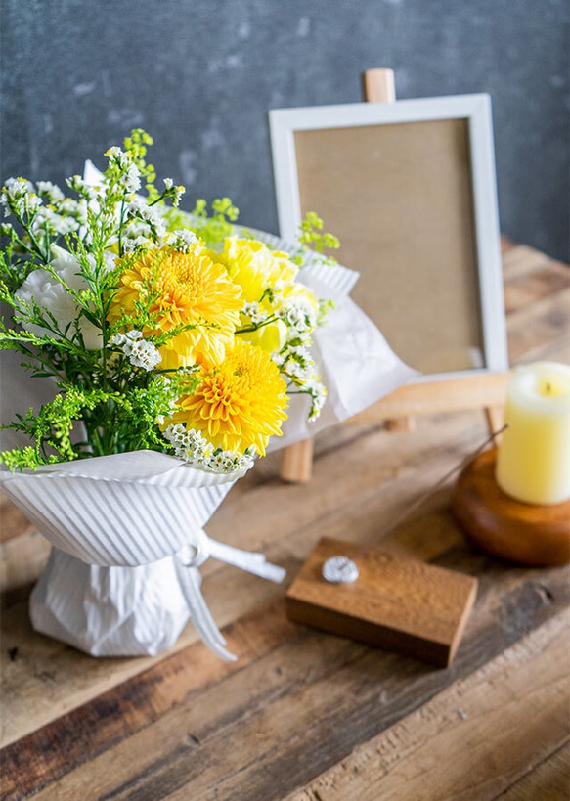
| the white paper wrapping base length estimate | 0.09 meters |
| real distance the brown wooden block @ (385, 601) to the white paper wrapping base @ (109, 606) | 0.15 meters |
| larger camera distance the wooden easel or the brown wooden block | The wooden easel |
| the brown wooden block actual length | 0.10 meters |
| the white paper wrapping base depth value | 0.64 meters |
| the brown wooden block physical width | 0.05 meters |
